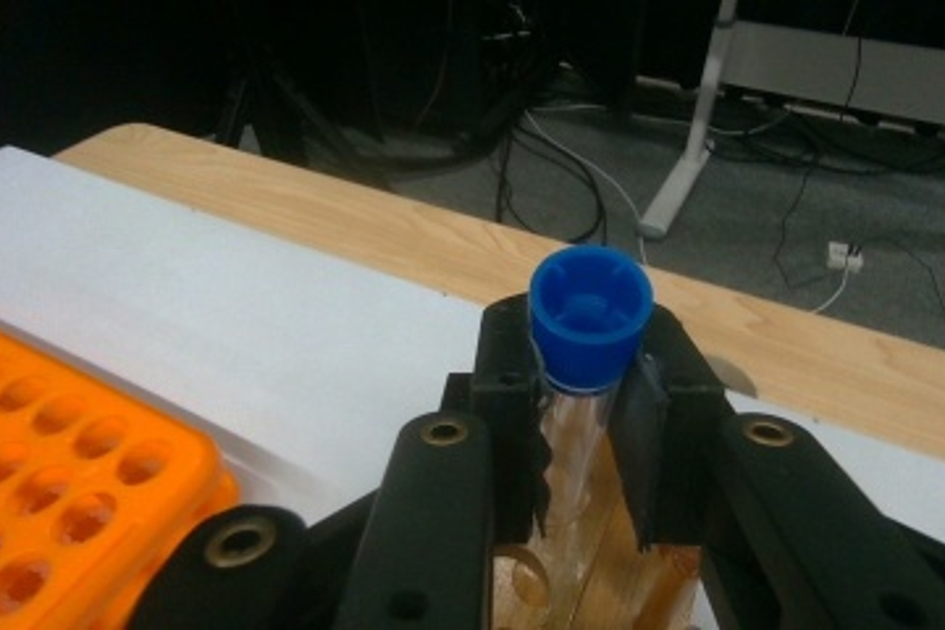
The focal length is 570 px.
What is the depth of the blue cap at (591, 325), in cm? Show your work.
Actual size ≈ 2.1 cm
Edges: (591, 248), (591, 389)
Size in the image = 389 - 248 = 141 px
Distance = focal length · actual size / size in the image = 570 · 2.1 / 141 = 8.5 cm
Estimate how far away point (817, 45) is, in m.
1.30
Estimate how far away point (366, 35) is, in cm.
134.9
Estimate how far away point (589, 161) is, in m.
1.67
